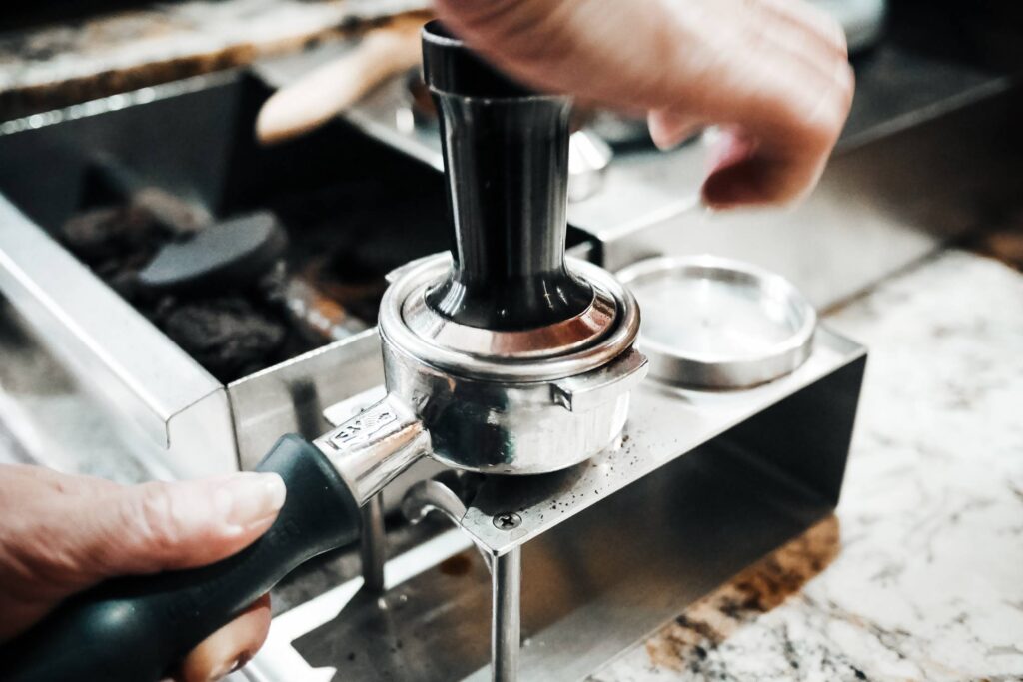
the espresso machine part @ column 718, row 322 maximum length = 6.7 cm.
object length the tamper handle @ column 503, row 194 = 7.9 cm.
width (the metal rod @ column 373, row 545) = 0.8 cm.
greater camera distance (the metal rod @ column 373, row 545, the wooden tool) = The wooden tool.
